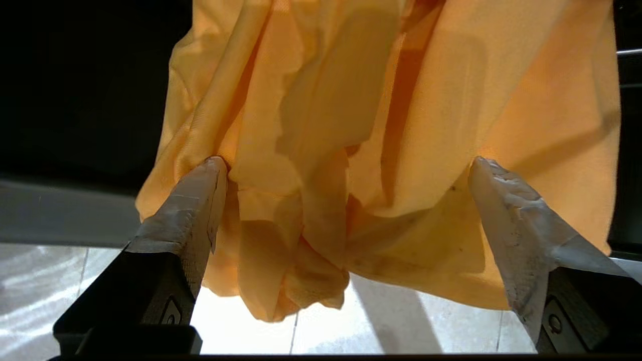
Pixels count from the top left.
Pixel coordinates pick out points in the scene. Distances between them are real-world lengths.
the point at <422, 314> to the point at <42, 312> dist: 60.6 cm
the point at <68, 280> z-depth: 50.8 cm
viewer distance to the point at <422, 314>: 55.5 cm
